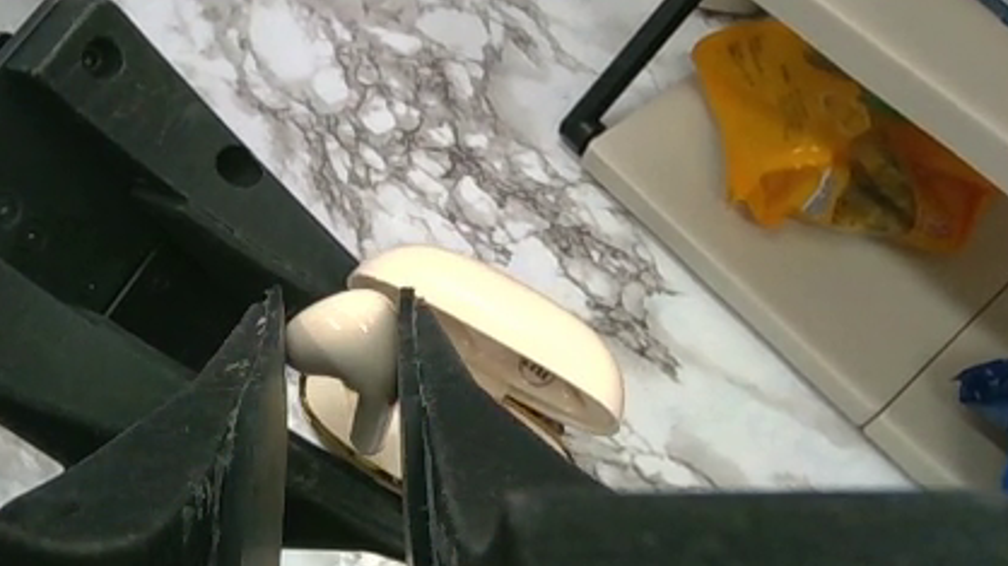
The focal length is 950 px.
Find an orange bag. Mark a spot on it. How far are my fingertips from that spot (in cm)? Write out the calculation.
Where the fingertips would meet: at (346, 325), depth ≈ 14.9 cm
Orange bag: at (821, 152), depth ≈ 51.7 cm
Forward = object depth − fingertip depth = 51.7 − 14.9 = 36.8 cm
Right of the fingertips ≈ 24.5 cm
Down from the fingertips ≈ -4.6 cm
Straight-line distance = √(forward² + right² + down²) = √(36.8² + 24.5² + (-4.6)²) = 44.4 cm
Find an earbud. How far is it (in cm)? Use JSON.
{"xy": [343, 338], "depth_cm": 14.4}
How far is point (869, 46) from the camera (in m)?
0.395
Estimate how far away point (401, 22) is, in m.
0.698
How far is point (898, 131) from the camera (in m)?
0.545
